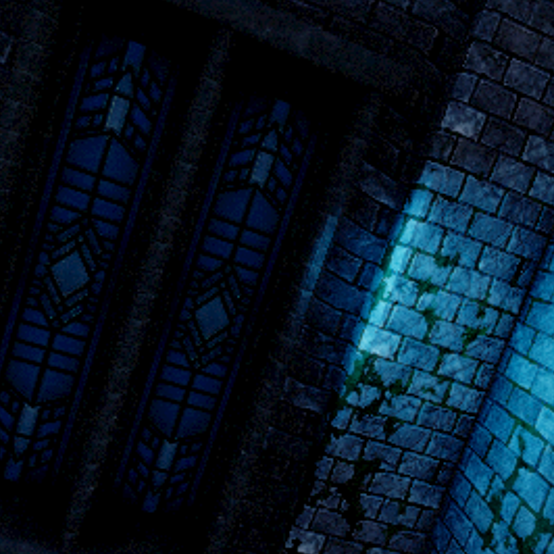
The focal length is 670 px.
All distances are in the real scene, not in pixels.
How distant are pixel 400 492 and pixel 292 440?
841mm

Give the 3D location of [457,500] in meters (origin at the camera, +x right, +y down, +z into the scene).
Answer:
(1.30, 1.61, 4.55)

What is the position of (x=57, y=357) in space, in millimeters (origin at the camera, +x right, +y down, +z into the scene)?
(-1516, 586, 4748)

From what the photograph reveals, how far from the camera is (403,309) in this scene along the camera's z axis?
4.30 metres

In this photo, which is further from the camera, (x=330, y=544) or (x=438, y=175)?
(x=330, y=544)

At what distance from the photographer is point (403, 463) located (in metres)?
4.45

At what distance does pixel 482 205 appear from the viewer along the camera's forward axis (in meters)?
4.26

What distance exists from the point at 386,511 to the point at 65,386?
2428mm

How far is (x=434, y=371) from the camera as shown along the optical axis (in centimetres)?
438

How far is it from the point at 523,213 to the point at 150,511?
11.3 feet

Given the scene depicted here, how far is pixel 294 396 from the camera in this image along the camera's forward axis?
181 inches

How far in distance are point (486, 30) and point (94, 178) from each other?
8.74 ft

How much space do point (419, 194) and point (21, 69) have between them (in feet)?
8.02

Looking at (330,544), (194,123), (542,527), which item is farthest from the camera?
(330,544)

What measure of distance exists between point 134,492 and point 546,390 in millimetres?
3041

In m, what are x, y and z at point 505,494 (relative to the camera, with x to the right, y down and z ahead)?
(1.45, 1.39, 4.02)

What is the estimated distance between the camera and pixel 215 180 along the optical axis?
470 centimetres

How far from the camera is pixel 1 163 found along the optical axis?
4089 millimetres

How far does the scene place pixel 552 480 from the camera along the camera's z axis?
362cm

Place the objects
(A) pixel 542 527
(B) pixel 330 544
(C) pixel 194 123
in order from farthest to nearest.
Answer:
(B) pixel 330 544 > (C) pixel 194 123 > (A) pixel 542 527

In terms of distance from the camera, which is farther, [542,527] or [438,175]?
[438,175]

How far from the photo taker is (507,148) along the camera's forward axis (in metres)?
4.23
